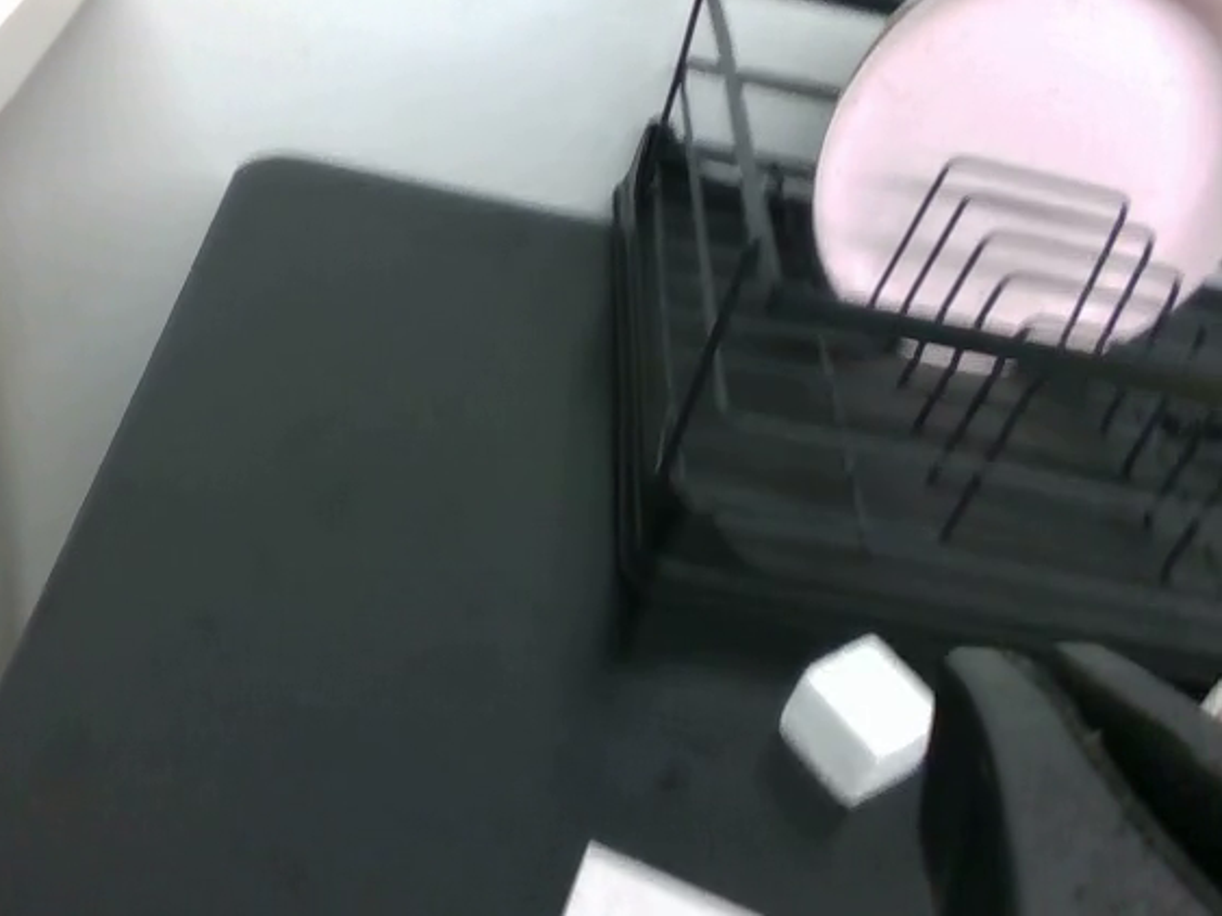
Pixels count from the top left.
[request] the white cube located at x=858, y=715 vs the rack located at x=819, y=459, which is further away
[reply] The rack.
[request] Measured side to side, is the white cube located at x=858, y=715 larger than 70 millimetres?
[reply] No.
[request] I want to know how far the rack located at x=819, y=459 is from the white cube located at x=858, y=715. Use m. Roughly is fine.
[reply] Roughly 0.15 metres.
